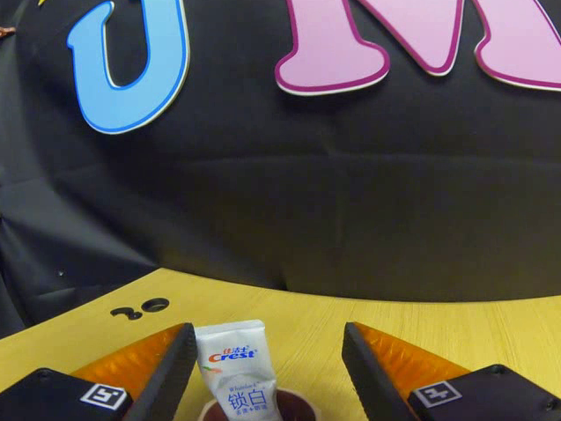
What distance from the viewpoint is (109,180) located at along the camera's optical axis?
1.512 feet

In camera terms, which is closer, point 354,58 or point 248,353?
point 248,353

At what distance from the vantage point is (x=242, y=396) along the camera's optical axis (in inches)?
5.58

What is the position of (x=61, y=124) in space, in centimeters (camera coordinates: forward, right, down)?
(42.5, -44.4, -19.9)

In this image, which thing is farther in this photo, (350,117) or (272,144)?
(272,144)

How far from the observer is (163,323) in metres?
0.405

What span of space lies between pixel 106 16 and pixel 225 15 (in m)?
0.259

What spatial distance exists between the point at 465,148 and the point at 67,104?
0.662m

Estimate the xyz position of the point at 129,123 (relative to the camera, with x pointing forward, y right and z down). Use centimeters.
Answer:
(38.6, -23.8, -15.7)

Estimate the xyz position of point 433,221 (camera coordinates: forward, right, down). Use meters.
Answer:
(0.308, 0.186, 0.016)

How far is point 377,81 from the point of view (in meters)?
0.250

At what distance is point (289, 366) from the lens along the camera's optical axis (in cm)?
29.8

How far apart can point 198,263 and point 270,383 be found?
400mm

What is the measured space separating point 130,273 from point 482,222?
659 millimetres

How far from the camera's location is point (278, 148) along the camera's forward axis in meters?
0.336

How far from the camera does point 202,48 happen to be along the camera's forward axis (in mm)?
297

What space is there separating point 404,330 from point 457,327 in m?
0.077

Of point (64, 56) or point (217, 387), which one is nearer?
point (217, 387)

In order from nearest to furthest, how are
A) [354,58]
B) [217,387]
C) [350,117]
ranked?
1. [217,387]
2. [354,58]
3. [350,117]

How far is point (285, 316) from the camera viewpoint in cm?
41.0

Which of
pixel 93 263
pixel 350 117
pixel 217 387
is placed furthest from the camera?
pixel 93 263

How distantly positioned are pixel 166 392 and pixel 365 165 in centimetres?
29.9

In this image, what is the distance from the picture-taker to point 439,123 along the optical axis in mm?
251
